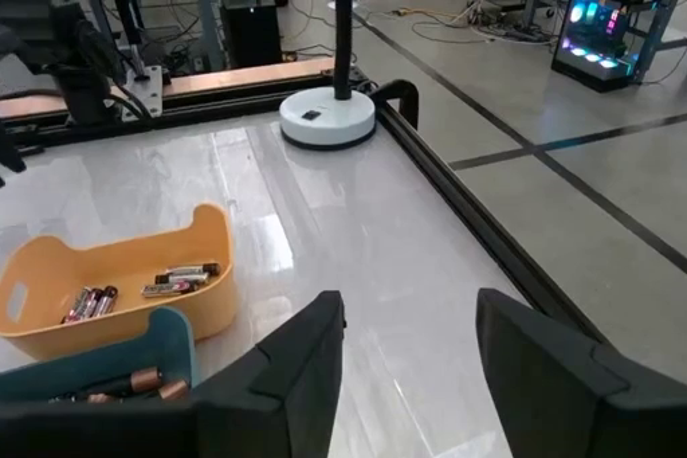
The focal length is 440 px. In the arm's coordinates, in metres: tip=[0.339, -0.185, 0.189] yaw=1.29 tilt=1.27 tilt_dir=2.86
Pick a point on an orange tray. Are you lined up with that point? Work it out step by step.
Orange tray: pixel (50, 269)
Going straight down, the gripper lands: below the image
Gap right in the image ≈ -0.258 m
Gap up in the image ≈ 0.176 m
Image right, in the arm's axes = (cos(yaw), sin(yaw)) = (cos(1.29), sin(1.29)) = (0.277, 0.961)
Image up, in the arm's axes = (-sin(yaw), cos(yaw)) = (-0.961, 0.277)
Move = gap right × image right + gap up × image up = -0.258 × (0.277, 0.961) + 0.176 × (-0.961, 0.277) = (-0.241, -0.199) m
Target = tip + move = (0.339, -0.185) + (-0.241, -0.199) = (0.098, -0.384) m
Distance to move = √((-0.241)² + (-0.199)²) = 0.313 m
Lined up (within 0.02 m)? 0.313 ≥ 0.02, so no
